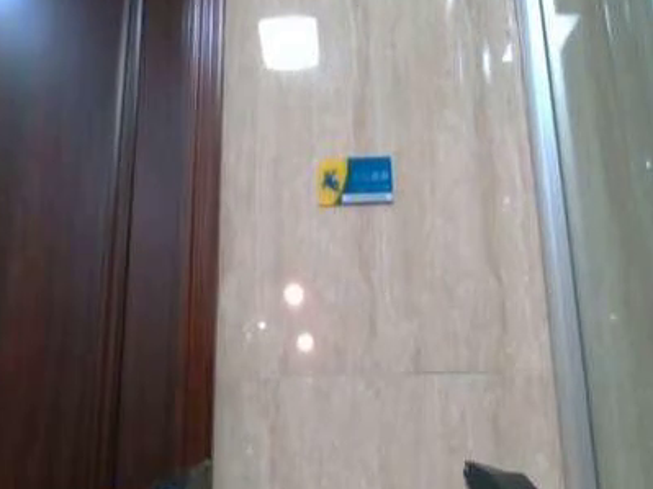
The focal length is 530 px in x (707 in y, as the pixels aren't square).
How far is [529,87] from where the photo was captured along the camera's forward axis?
0.92m

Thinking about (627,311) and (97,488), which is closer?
(627,311)

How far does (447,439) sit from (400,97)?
43.0 cm

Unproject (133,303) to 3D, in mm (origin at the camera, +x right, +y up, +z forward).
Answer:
(-337, -77, 905)

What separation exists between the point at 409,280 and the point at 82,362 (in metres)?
0.56

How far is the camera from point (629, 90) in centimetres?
70.3

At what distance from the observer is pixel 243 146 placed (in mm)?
884

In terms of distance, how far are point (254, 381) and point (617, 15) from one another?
0.64 m

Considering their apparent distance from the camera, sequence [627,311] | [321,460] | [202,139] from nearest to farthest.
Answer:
[627,311]
[321,460]
[202,139]

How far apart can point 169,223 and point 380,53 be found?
16.99 inches

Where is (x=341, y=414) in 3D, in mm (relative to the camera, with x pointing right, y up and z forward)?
(21, -191, 782)

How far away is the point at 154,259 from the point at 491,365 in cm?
58.1

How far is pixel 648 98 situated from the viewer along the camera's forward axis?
664 millimetres

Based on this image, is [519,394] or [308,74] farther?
[308,74]

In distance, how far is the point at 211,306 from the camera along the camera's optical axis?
0.79 meters

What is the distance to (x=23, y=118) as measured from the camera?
1005 millimetres

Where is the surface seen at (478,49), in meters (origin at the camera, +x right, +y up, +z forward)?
(0.263, 0.252, 0.948)

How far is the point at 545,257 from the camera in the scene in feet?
2.77

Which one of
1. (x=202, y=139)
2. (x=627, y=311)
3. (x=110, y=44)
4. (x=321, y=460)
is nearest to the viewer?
(x=627, y=311)

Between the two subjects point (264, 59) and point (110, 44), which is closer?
point (264, 59)

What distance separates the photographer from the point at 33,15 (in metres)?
1.06

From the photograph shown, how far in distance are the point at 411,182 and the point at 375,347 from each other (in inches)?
8.53

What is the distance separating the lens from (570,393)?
770 millimetres
